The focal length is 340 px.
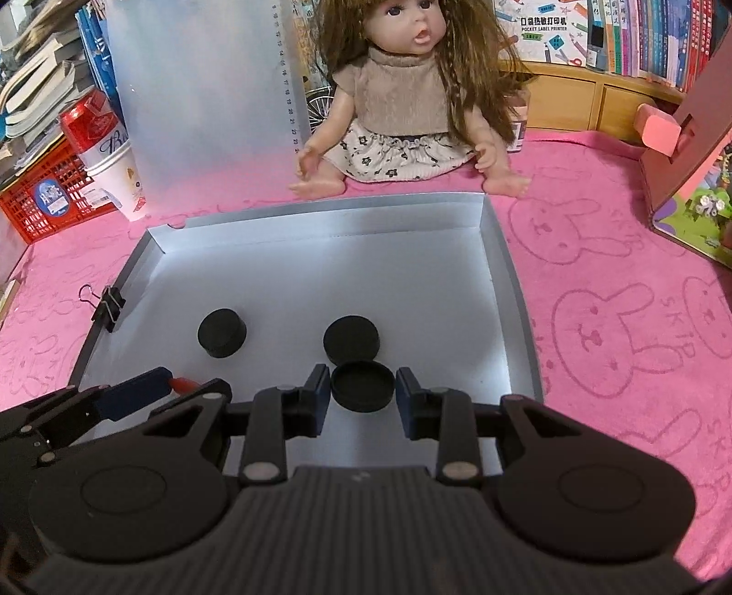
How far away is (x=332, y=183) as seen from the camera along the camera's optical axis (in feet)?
0.967

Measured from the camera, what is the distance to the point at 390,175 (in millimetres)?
293

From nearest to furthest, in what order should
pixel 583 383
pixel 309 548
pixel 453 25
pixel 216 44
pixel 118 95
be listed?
pixel 309 548 → pixel 583 383 → pixel 453 25 → pixel 216 44 → pixel 118 95

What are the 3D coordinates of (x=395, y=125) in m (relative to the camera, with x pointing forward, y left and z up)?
(0.285, -0.030, 0.153)

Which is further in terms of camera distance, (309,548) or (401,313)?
(401,313)

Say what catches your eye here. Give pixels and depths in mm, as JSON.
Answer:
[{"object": "doll", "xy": [407, 92], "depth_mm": 258}, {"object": "shallow grey tray", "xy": [508, 293], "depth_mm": 186}, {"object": "binder clip", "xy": [108, 305], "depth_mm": 221}]

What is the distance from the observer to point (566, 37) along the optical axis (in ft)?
0.798

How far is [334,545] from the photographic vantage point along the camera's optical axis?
3.9 centimetres

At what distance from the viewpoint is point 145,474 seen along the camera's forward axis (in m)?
0.047

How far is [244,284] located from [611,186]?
14.06 inches

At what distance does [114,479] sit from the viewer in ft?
0.143

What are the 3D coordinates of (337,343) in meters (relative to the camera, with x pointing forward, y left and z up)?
(0.201, 0.015, -0.030)

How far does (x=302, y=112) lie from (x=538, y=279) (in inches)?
9.81

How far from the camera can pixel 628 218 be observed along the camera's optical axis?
237mm

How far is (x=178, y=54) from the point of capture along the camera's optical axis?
0.823ft

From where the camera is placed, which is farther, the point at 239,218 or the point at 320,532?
the point at 239,218

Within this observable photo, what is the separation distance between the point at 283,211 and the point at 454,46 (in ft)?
0.660

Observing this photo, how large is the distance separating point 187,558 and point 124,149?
0.418 metres
